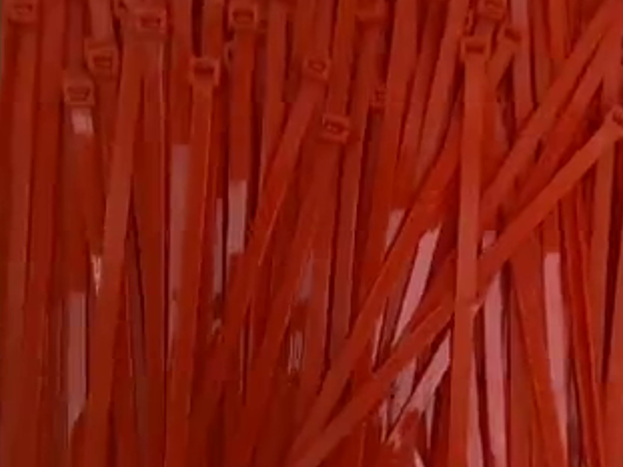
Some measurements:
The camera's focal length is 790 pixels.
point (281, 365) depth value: 9.7 in
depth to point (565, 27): 10.2 in
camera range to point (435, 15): 10.2 in
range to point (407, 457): 9.4 in
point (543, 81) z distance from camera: 10.1 in
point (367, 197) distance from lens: 10.0 in
